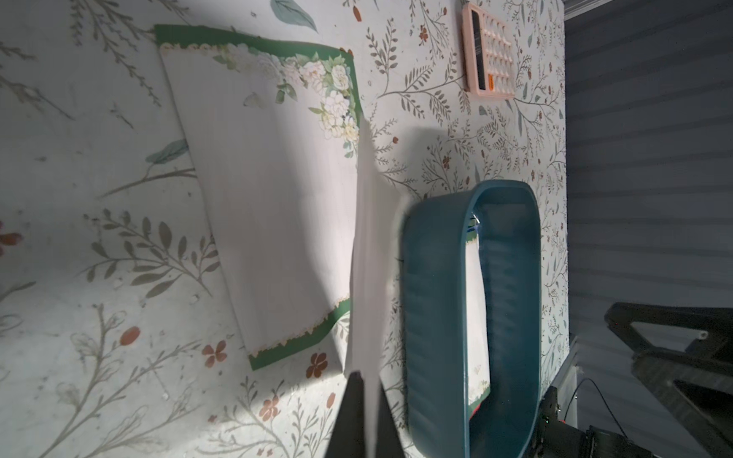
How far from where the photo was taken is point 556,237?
572 mm

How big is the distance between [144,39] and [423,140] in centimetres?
20.7

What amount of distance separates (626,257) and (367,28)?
0.729 meters

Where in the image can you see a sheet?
(369,235)

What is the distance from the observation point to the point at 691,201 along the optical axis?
1.798 ft

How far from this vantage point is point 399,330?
250mm

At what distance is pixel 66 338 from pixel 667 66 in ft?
2.900

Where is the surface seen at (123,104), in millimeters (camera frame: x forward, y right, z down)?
(119, -104, -50)

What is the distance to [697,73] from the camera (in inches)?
20.58

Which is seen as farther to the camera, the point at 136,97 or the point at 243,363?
the point at 243,363

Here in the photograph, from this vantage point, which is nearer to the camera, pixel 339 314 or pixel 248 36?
pixel 248 36

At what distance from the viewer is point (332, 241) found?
0.638ft

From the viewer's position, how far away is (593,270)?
0.674 m

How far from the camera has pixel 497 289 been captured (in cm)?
32.0

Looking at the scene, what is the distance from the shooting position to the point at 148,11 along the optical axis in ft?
0.406

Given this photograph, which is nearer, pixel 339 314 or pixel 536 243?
pixel 339 314

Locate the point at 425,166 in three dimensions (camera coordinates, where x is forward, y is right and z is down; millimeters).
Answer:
(269, 56, -55)

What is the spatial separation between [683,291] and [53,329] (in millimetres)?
885
